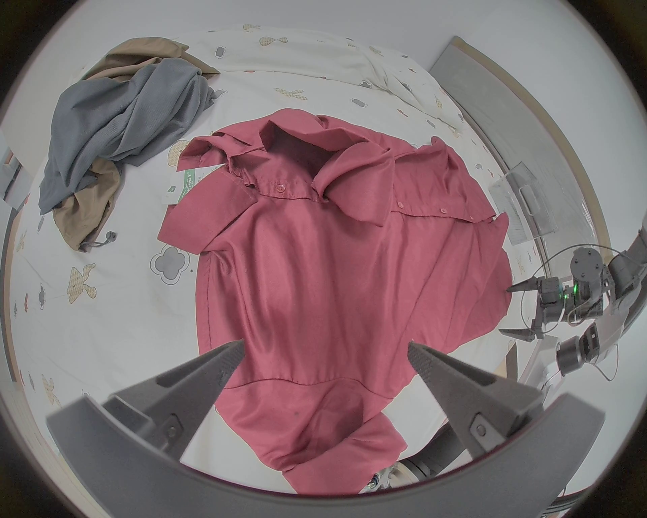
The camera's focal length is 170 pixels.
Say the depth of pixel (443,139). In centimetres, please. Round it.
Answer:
41 cm
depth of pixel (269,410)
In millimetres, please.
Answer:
127 mm
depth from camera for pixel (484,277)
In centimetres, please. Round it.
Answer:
26 cm
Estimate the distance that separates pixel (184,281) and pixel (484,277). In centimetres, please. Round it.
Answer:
47 cm
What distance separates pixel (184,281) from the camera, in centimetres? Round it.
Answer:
16 cm
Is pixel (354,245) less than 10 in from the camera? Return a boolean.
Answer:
true
